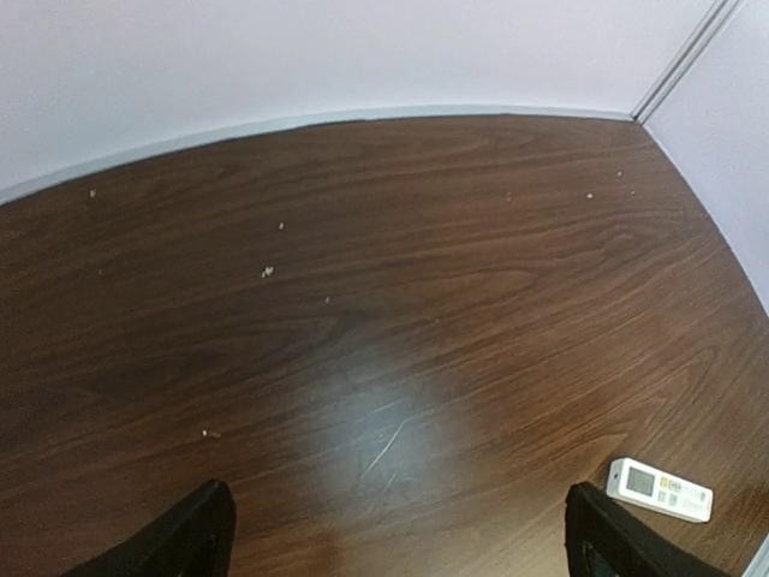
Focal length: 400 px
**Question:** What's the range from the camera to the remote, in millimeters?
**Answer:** Roughly 296 mm from the viewpoint.

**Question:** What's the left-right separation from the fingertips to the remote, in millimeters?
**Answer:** For the remote: 218 mm right.

